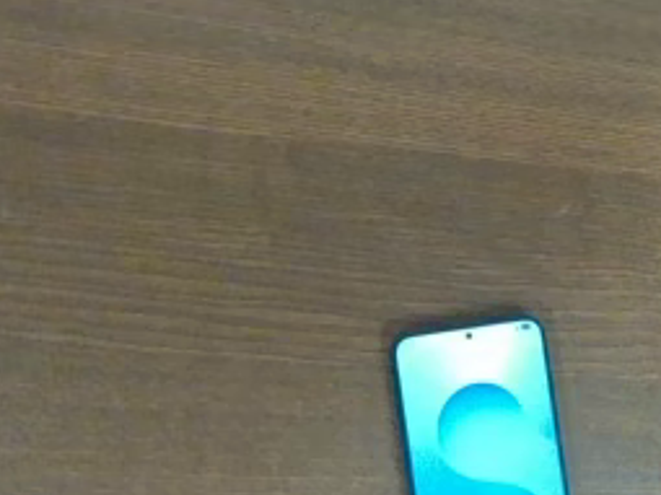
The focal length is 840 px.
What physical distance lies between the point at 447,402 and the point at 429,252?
73 millimetres

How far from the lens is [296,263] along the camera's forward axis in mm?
401

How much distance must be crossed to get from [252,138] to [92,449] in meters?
0.156

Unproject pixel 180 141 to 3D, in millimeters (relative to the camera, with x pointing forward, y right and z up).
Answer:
(404, -67, 49)

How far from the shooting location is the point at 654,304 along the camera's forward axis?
41.6cm

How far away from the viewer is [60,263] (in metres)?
0.392

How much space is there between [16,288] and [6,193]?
4.3 cm

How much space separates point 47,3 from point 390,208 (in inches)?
7.09

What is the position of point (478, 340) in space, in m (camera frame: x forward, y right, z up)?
(0.392, 0.070, -0.044)

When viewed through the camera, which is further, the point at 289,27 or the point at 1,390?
the point at 289,27

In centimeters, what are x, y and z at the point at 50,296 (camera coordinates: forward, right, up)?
(39.0, -12.0, -2.2)

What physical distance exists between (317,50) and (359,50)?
2.0 cm

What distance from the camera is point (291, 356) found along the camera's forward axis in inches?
15.58

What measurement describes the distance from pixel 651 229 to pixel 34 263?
296 mm

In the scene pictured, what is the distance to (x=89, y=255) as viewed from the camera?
1.291ft

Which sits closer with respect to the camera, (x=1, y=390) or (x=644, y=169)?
(x=1, y=390)

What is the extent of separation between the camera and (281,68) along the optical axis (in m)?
0.413

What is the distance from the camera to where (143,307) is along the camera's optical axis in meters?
0.393

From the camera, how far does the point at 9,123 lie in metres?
0.398

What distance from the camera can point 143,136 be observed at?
0.402 m

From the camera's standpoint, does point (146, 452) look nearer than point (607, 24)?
Yes
